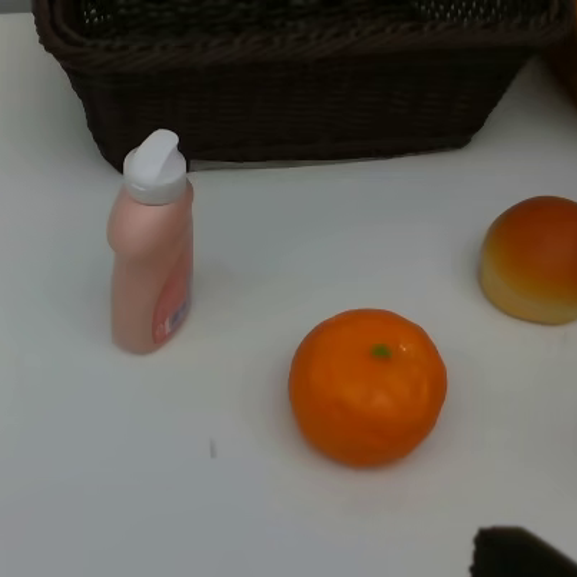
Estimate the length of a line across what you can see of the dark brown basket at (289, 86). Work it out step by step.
Physical size ≈ 24.9 cm
Edges: (70, 84), (510, 84)
Size in the image = 510 - 70 = 440 px
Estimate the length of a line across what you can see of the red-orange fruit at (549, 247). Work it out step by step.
Physical size ≈ 6.6 cm
Edges: (534, 323), (559, 198)
Size in the image = √((559 - 534)² + (323 - 198)²) = 127 px
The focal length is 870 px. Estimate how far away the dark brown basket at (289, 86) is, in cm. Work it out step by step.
Distance = focal length · physical size / size in the image = 870 · 24.9 / 440 = 49.2 cm
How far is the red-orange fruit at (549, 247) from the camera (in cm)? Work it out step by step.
Distance = focal length · physical size / size in the image = 870 · 6.6 / 127 = 45.2 cm
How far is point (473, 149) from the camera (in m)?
0.549
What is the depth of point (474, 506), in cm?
40.5
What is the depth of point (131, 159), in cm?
38.7
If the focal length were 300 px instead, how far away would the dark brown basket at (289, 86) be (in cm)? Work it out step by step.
Distance = focal length · physical size / size in the image = 300 · 24.9 / 440 = 17.0 cm
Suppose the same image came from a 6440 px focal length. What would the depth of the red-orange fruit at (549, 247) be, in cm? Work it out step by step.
Distance = focal length · physical size / size in the image = 6440 · 6.6 / 127 = 334.7 cm
